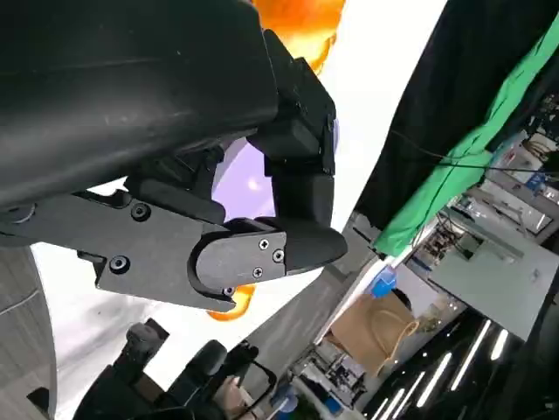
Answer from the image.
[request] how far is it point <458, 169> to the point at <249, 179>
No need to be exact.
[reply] 689 mm
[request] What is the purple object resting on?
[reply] The white tabletop
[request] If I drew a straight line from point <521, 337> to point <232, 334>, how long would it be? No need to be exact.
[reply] 944 mm
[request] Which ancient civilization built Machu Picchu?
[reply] The Inca
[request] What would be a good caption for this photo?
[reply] A black robotic gripper reaches over a white table with purple and orange objects on it, in a cluttered workspace.
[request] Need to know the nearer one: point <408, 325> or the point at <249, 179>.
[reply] the point at <249, 179>
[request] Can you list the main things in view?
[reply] A black robot gripper, a white tabletop, a purple object, shiny orange objects, green fabric, a cardboard-brown box and some cluttered equipment are in view.
